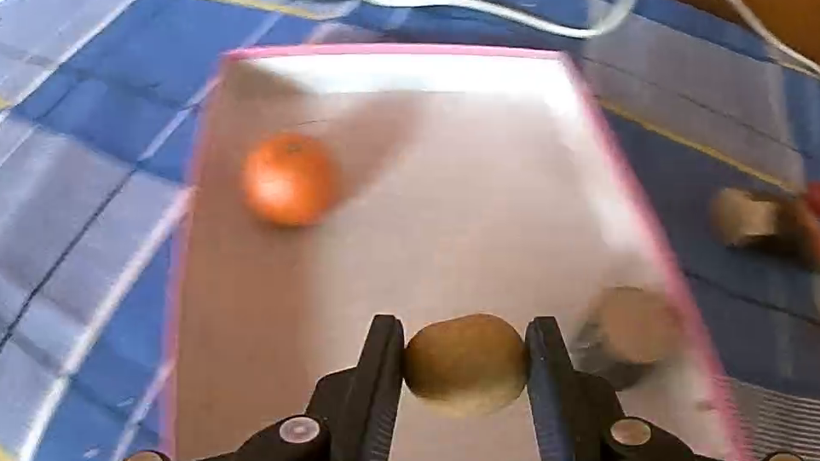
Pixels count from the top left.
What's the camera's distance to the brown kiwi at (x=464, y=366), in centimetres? ~10.2 centimetres.
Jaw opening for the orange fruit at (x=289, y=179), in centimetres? ~4.2 centimetres.
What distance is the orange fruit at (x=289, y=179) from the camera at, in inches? ~7.8 inches.
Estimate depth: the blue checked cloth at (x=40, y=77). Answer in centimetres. ~26.2 centimetres.
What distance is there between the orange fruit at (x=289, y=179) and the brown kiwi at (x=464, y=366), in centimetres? ~12.5 centimetres.
